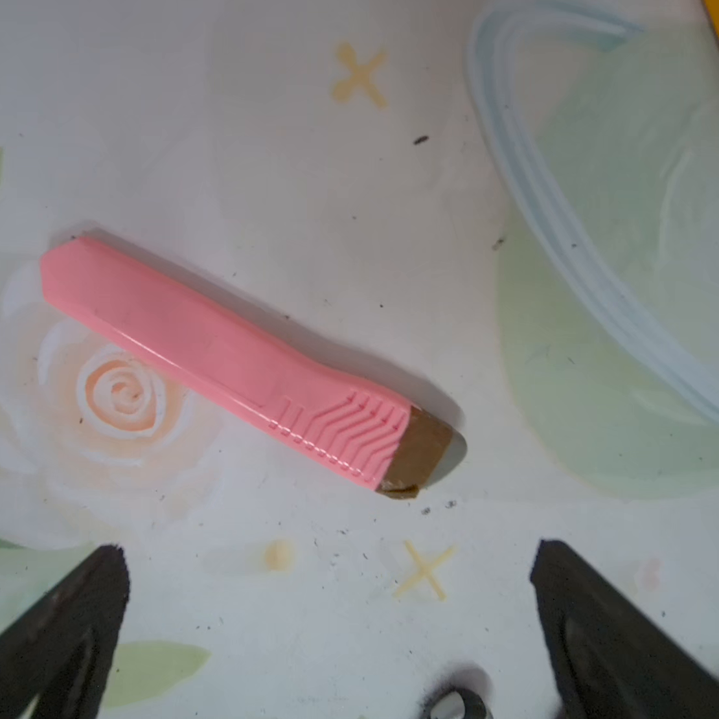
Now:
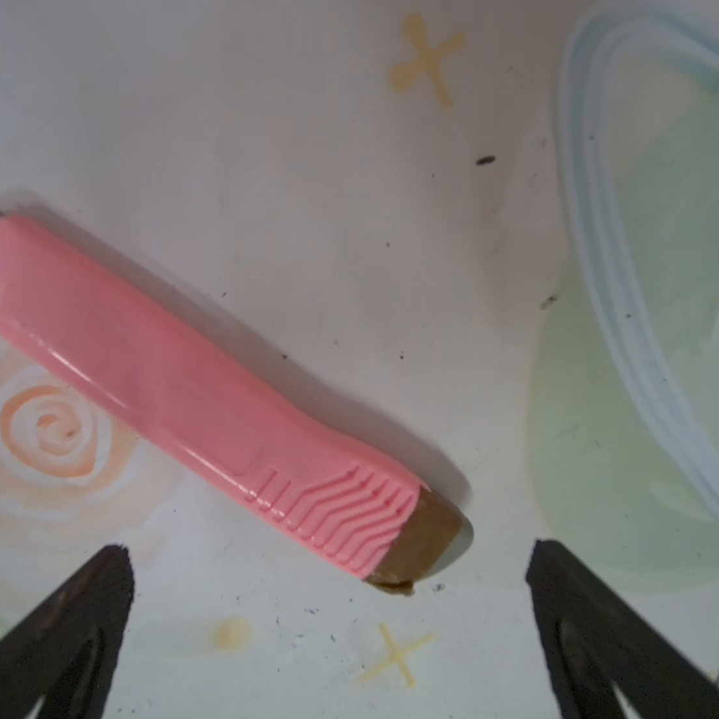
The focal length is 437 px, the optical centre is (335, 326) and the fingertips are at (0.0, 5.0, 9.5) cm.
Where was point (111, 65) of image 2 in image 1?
[134, 122]
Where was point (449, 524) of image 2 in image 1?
[441, 435]
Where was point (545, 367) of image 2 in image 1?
[506, 299]
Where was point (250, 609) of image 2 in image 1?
[291, 532]
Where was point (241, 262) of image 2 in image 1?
[243, 248]
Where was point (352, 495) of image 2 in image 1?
[354, 416]
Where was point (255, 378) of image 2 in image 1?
[265, 333]
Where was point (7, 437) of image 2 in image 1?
[91, 403]
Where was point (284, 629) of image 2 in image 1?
[322, 549]
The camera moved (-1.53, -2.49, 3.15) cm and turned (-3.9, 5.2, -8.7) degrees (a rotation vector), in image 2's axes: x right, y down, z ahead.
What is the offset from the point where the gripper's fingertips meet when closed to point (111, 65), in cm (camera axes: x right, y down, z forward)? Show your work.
Match in image 1: (134, 122)
Lens distortion: small, but non-square pixels can throw off triangulation
Depth ≈ 9.7 cm
Right of the camera ≈ -4.9 cm
Down from the camera ≈ -5.4 cm
Offset = (right, down, depth) − fingertips = (-4.9, -5.4, 9.7) − (0.0, 5.0, 9.5) = (-4.9, -10.4, 0.2) cm
Between the fingers? no
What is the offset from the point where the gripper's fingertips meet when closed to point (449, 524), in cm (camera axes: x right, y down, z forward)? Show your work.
Match in image 1: (441, 435)
Lens distortion: small
Corrected for the turn = (441, 435) rotated by (3.9, -5.2, 8.7) degrees = (384, 414)
Shift in y = 414 − 524 = -110 px
Pixels from centre = 414 − 326 = 88 px
Depth = (focal length × move down − pixels from centre × move ahead) ÷ shift = (437 × (-2.49) − 88 × 3.15) ÷ (-110) = (-1088.13 − 277.2) ÷ (-110) = -1365.33 ÷ (-110) = 12.4 cm
Right of the camera ≈ 3.3 cm
Down from the camera ≈ 5.3 cm
Offset = (right, down, depth) − fingertips = (3.3, 5.3, 12.4) − (0.0, 5.0, 9.5) = (3.3, 0.3, 2.9) cm
Between the fingers? no
